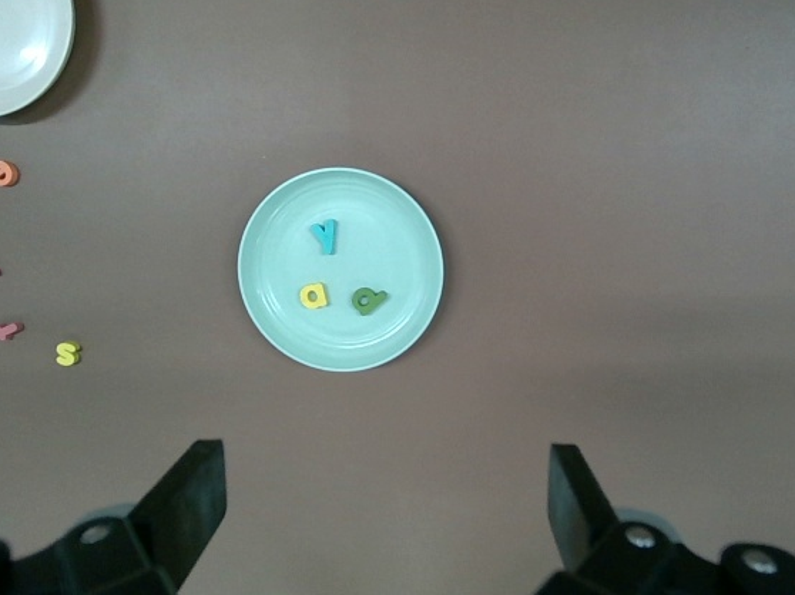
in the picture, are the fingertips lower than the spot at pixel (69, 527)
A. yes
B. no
B
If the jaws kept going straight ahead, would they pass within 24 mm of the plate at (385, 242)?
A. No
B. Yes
A
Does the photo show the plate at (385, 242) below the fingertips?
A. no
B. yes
A
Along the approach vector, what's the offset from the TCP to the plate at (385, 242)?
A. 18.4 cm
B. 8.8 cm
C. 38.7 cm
C
